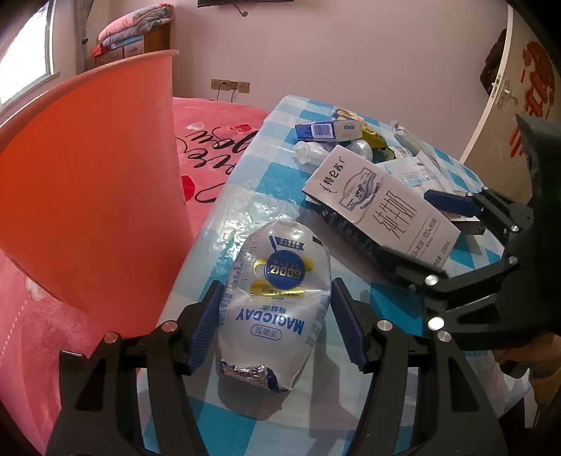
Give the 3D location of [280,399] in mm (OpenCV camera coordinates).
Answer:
(2, 95, 92)

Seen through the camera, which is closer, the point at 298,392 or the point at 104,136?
the point at 104,136

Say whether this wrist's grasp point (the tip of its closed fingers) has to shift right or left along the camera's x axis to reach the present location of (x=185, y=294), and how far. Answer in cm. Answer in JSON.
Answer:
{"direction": "left", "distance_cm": 5.7}

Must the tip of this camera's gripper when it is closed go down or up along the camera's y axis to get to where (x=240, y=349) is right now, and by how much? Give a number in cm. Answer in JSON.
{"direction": "down", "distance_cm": 1.8}

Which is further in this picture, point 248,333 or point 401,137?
point 401,137

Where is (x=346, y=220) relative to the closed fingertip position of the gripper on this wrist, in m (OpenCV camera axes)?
(0.052, -0.041, 0.024)

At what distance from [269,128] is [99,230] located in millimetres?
261

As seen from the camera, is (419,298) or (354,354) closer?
(354,354)

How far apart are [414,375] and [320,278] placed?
0.354 feet

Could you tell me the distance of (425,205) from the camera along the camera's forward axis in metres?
0.14

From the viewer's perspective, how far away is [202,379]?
93 millimetres

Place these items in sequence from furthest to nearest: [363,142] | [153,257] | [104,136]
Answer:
[363,142] > [153,257] > [104,136]

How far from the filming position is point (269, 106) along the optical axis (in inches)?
56.11

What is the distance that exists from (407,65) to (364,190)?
142.9 centimetres

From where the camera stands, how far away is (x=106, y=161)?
7.4 cm

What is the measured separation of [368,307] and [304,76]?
1532 mm

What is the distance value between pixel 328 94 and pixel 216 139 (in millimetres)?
1137

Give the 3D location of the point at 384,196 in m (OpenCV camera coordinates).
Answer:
(0.082, -0.024, 0.149)

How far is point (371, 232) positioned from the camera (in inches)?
5.76

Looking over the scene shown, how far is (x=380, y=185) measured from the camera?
0.15m

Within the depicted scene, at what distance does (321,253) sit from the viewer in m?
0.12

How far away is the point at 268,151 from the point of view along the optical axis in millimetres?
241

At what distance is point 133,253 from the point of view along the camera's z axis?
119mm

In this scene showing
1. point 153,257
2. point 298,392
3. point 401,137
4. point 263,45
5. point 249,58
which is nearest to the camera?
point 298,392

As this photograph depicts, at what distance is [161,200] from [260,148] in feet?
0.47

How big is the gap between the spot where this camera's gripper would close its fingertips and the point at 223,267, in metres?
0.04

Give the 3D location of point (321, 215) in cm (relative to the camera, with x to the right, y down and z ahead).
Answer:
(3.8, -1.1, 18.1)
